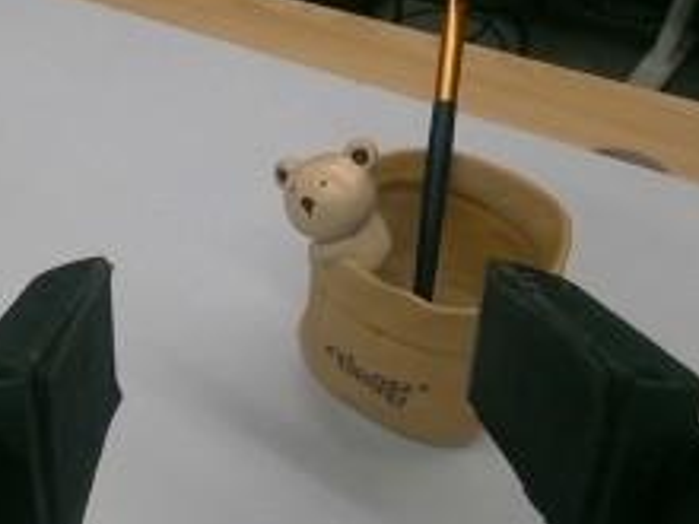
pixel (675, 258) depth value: 319 mm
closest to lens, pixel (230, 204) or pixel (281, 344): pixel (281, 344)
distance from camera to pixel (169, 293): 304 mm
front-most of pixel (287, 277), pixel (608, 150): pixel (287, 277)
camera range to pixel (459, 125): 386 mm
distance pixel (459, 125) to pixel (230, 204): 131 mm
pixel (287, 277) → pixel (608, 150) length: 203 mm
